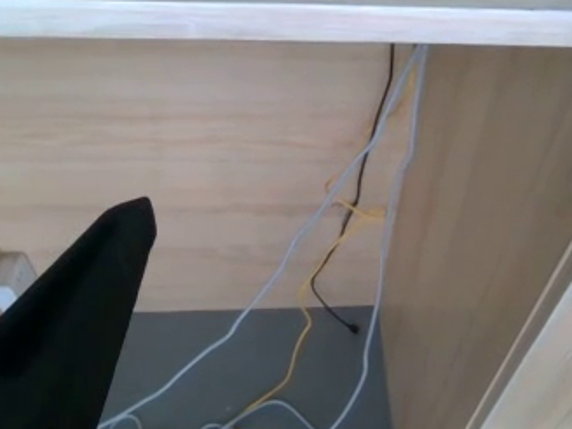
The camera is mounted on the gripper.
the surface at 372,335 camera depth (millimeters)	1182
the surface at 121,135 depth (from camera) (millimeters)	922
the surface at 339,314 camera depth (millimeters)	1213
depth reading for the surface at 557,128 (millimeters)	433
